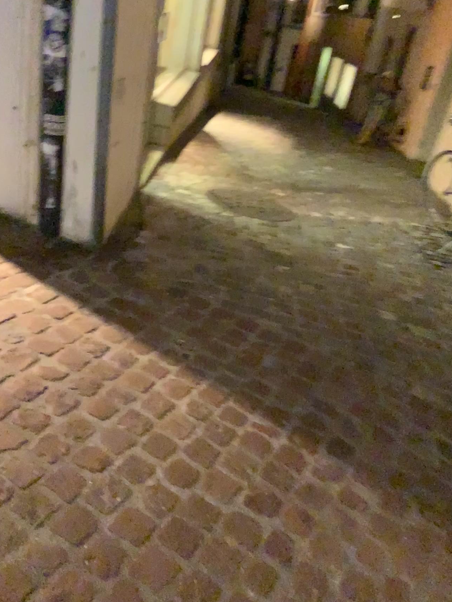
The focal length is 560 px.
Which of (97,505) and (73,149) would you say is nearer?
(97,505)

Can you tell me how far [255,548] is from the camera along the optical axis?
1442 millimetres

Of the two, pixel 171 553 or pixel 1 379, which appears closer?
pixel 171 553

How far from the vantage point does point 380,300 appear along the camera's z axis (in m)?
2.96

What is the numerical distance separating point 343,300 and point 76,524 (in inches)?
72.5

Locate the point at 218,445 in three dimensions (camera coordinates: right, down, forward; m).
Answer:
(-0.02, 0.44, 1.72)

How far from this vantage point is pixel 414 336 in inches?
104

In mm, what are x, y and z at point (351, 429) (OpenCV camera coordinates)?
(424, 435, 1921)

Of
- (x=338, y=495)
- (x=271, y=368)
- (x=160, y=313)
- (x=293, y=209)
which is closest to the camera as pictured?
(x=338, y=495)

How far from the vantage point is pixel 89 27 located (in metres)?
2.21

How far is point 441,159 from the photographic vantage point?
443 centimetres

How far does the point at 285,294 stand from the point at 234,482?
1282mm

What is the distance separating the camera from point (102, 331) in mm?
2082

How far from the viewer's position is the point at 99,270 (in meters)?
2.50

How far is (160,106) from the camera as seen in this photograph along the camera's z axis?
464 cm

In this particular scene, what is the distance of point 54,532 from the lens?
134 cm

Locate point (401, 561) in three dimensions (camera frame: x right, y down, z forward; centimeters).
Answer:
(46, 69, 151)

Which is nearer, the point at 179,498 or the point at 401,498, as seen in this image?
the point at 179,498

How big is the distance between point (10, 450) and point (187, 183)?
10.0 feet

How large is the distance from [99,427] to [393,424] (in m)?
1.02

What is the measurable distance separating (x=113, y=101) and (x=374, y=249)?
205 cm

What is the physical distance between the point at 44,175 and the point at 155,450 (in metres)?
1.51

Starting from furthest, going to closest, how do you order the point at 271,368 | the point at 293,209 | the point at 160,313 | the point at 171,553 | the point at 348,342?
the point at 293,209, the point at 348,342, the point at 160,313, the point at 271,368, the point at 171,553
